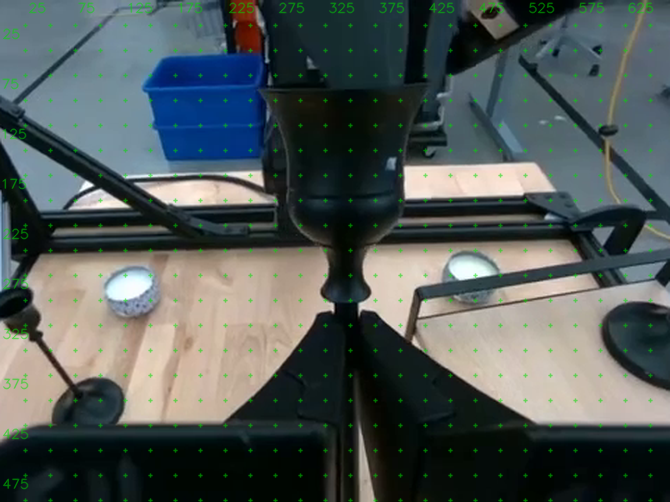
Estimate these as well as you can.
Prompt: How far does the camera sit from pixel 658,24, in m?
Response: 3.76

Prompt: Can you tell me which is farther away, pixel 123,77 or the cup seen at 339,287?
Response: pixel 123,77

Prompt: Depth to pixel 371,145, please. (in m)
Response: 0.09

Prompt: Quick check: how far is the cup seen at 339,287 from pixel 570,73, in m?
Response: 3.60

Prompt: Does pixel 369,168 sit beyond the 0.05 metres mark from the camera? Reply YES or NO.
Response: YES.

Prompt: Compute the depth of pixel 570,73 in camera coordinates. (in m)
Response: 3.12

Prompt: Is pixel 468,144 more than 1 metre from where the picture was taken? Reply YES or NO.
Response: YES.

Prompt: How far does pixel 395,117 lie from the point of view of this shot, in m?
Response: 0.09

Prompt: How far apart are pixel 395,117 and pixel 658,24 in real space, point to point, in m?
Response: 4.79

